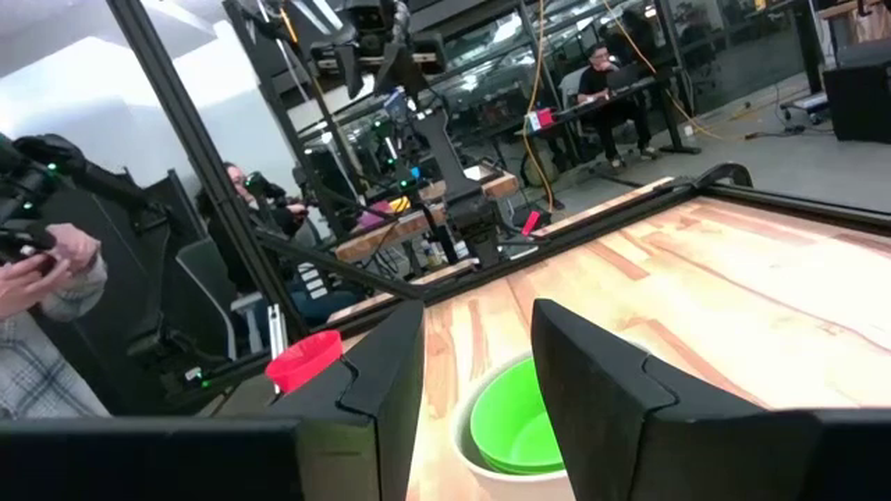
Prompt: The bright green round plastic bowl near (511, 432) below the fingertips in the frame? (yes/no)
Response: yes

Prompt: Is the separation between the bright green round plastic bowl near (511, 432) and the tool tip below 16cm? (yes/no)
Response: no

